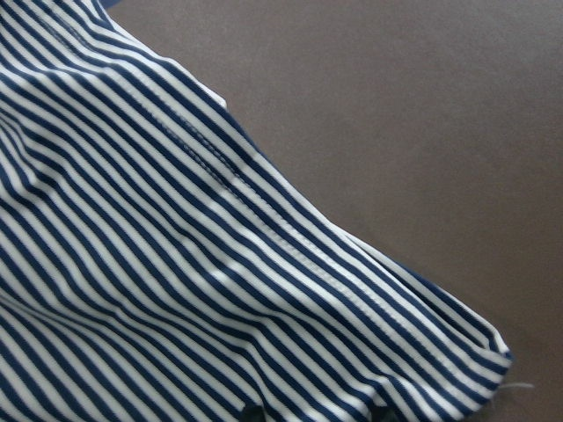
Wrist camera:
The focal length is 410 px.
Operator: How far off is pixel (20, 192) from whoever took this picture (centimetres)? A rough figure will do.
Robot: 16
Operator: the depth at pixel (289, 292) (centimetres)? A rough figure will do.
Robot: 15
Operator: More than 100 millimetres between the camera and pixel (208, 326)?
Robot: Yes
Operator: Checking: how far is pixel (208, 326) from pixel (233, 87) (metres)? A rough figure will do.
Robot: 0.11
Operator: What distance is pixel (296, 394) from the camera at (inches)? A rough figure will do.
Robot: 6
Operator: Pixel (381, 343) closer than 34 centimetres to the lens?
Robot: Yes
